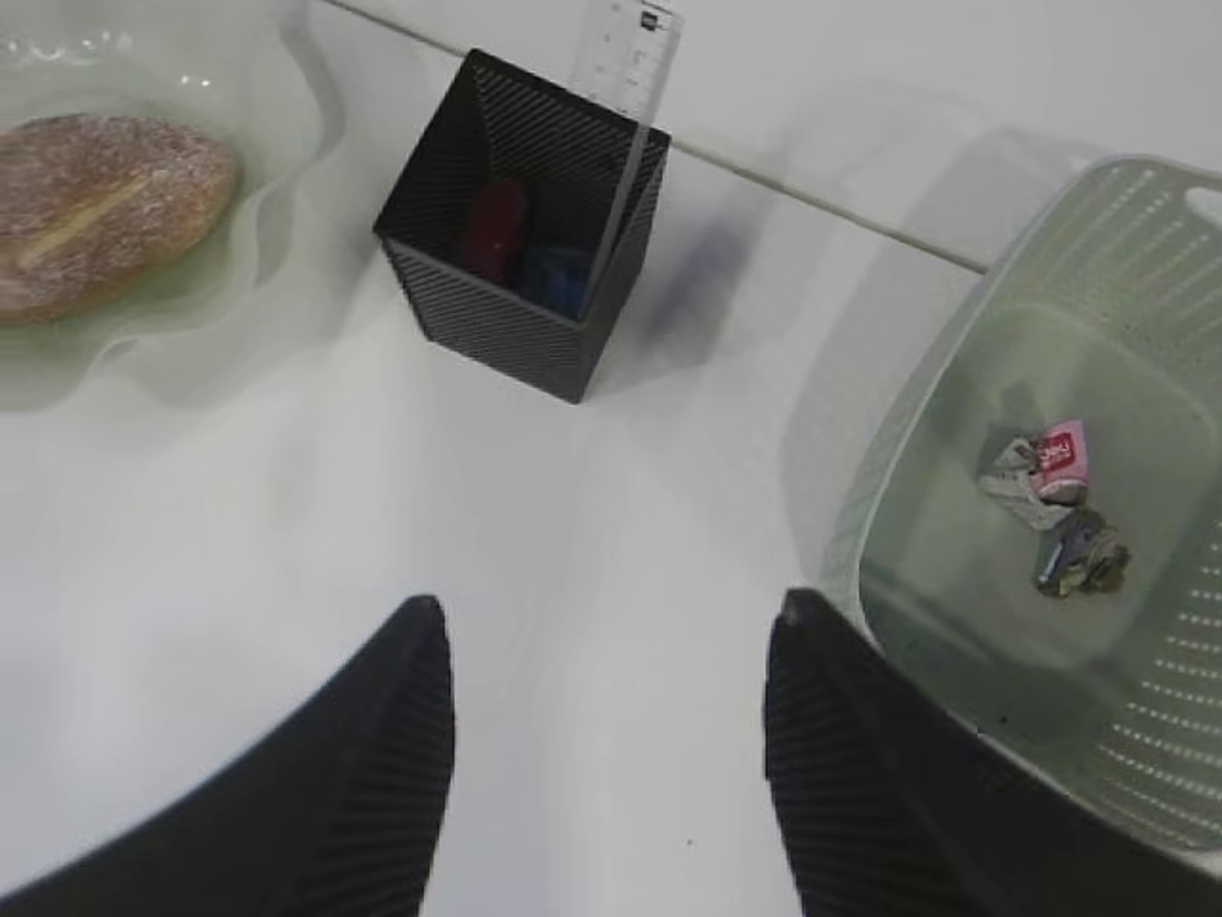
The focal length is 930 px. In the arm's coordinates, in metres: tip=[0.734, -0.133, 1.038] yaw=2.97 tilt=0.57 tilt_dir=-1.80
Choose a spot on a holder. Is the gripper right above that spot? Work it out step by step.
Holder: at (516, 249)
Spot straight below the gripper: (569, 579)
Offset right in the image ≈ -0.021 m
Offset up in the image ≈ 0.128 m
Image right, in the arm's axes = (cos(yaw), sin(yaw)) = (cos(2.97), sin(2.97)) = (-0.985, 0.171)
Image up, in the arm's axes = (-sin(yaw), cos(yaw)) = (-0.171, -0.985)
Move = offset right × image right + offset up × image up = -0.021 × (-0.985, 0.171) + 0.128 × (-0.171, -0.985) = (-0.001, -0.130) m
Target = tip + move = (0.734, -0.133) + (-0.001, -0.130) = (0.733, -0.263) m
Length of the move = √((-0.001)² + (-0.130)²) = 0.130 m
Lined up (within 0.02 m)? 0.130 ≥ 0.02, so no
